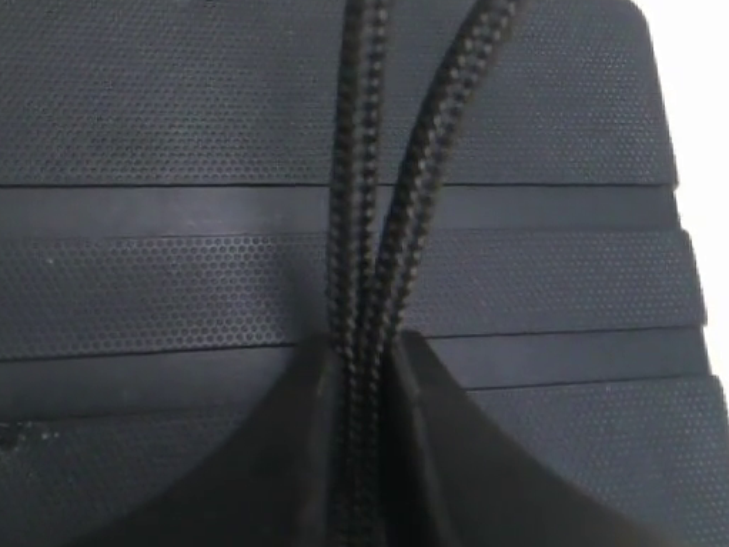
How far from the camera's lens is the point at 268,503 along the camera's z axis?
2.64 inches

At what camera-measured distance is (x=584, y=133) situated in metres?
0.174

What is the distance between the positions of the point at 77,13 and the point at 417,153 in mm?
94

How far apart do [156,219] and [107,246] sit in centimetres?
1.1

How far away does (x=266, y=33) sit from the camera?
6.19 inches

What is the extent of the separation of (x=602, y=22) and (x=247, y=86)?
0.315 feet

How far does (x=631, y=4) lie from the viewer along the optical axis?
18.7 cm

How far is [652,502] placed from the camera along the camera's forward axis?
0.157 metres

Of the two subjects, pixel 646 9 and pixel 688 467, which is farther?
pixel 646 9

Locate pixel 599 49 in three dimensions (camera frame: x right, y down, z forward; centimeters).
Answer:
(6.0, -5.8, 18.1)

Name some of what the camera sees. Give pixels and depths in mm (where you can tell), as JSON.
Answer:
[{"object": "case", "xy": [99, 122], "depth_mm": 144}, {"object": "cord", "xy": [377, 122]}]

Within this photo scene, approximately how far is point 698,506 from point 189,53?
5.84 inches

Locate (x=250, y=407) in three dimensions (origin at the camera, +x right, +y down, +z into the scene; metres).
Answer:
(-0.022, 0.026, 0.140)

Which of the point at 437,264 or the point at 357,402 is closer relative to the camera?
the point at 357,402

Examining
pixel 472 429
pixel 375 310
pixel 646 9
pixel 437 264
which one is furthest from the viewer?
pixel 646 9

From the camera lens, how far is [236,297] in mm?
143

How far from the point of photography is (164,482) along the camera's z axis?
0.439 ft

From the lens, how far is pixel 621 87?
179 millimetres
